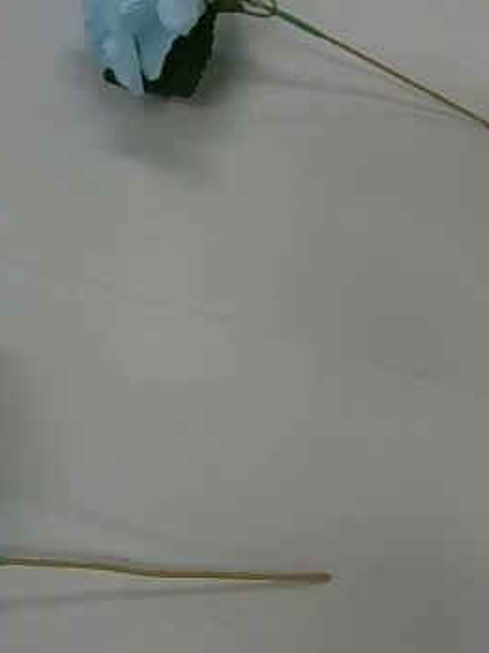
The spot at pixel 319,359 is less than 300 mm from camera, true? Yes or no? no
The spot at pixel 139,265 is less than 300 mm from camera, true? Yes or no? no
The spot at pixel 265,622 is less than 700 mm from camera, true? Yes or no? yes
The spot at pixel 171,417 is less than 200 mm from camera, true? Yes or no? no
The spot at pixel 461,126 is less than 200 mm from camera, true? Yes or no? no
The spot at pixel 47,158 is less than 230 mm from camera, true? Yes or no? no
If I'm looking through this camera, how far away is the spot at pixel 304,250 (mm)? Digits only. 423
